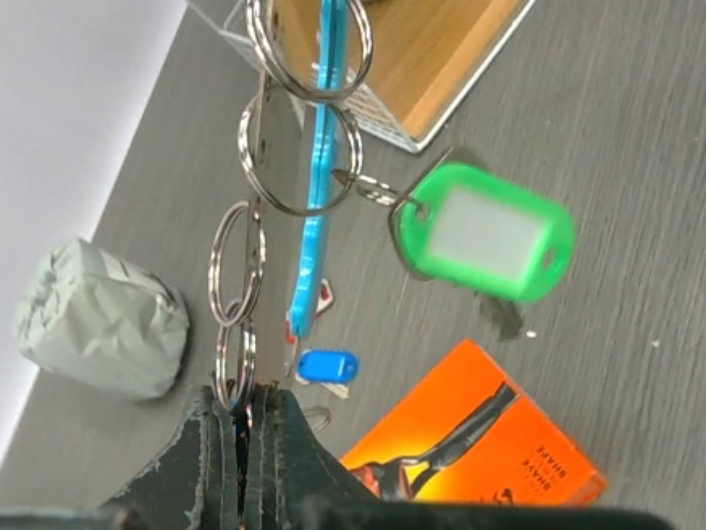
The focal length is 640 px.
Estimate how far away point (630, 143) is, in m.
0.357
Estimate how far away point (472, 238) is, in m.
0.125
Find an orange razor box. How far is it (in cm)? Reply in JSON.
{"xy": [466, 440], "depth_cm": 33.9}
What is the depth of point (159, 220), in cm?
64.0
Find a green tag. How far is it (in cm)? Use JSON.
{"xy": [477, 231], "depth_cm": 12.4}
